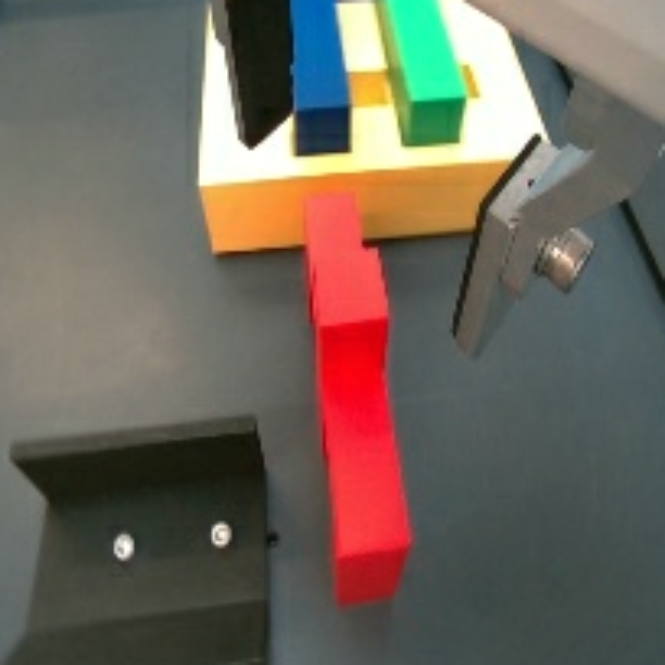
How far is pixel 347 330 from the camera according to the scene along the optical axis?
22.0cm

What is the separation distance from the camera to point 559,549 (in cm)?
27.6

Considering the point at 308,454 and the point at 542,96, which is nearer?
the point at 308,454

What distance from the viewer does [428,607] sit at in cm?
26.3

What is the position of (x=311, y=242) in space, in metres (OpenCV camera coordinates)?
(-0.012, -0.037, 0.279)

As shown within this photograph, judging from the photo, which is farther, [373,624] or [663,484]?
[663,484]

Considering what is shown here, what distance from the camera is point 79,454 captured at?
248 millimetres

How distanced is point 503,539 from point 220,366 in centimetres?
18.4

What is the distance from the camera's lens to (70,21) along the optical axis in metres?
0.486

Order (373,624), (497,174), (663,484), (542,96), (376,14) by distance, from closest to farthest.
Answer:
1. (373,624)
2. (663,484)
3. (497,174)
4. (376,14)
5. (542,96)

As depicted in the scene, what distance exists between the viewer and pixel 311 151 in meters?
0.325

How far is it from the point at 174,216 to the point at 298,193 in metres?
0.107

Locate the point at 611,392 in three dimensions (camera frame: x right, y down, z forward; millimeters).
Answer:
(174, 28, 316)

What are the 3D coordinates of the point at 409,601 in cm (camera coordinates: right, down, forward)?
(4.0, 10.4, 26.4)

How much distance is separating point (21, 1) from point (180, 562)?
0.475 metres

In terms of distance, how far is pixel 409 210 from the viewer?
0.349 metres

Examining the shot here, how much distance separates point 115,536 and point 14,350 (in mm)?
129

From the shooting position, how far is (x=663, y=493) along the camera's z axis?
0.946 feet

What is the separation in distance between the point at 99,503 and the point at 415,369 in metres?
0.193

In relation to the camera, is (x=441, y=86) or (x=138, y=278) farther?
(x=138, y=278)

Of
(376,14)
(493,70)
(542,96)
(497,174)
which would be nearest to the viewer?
(497,174)

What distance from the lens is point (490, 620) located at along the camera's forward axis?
0.260 metres

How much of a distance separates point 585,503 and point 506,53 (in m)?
0.246
